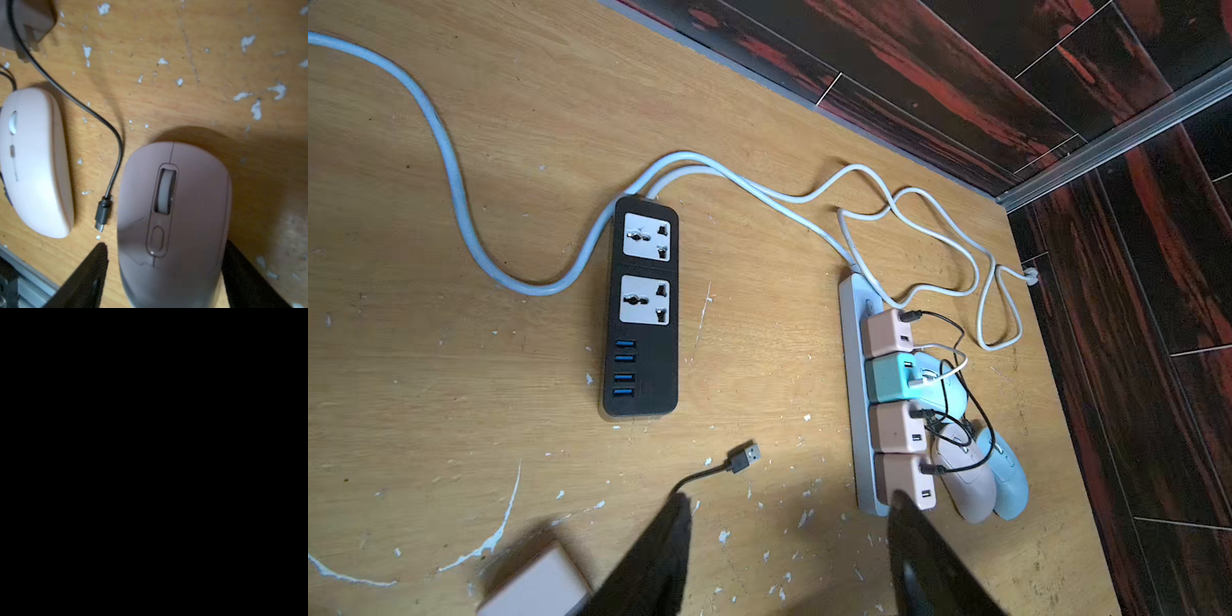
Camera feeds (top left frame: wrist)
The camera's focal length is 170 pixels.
Q: How far must the fingertips go to be at the pink wireless mouse at pixel [173, 202]?
A: roughly 1.4 inches
